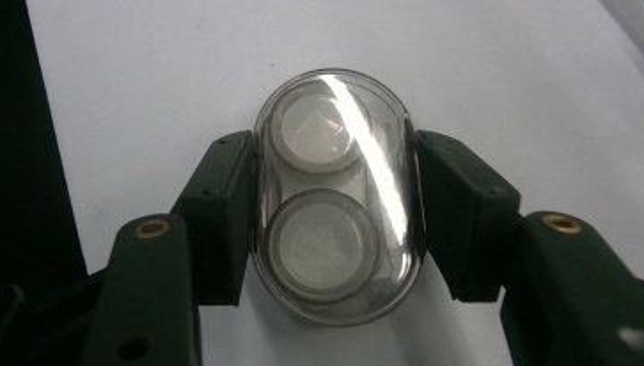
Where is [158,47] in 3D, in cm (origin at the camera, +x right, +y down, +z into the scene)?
(-5.3, -4.4, 12.2)

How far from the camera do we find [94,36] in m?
0.123

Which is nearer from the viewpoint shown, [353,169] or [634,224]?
[353,169]

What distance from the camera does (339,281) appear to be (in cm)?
8.2

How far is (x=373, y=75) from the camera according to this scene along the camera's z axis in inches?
4.79

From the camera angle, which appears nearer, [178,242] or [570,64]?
[178,242]

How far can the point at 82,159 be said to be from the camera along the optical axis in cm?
11.0

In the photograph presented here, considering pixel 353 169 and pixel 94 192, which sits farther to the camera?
pixel 94 192

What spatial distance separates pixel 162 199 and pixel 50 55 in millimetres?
65

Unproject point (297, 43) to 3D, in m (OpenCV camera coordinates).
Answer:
(-0.008, -0.046, 0.124)

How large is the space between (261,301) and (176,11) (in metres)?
0.099

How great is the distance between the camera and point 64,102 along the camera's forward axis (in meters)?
0.115

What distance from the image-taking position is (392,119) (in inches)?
3.68

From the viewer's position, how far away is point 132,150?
11.1cm

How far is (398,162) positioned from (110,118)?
8.7 cm

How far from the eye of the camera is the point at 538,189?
11.2cm

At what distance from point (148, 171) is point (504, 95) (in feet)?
0.363

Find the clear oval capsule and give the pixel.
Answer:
[334,215]
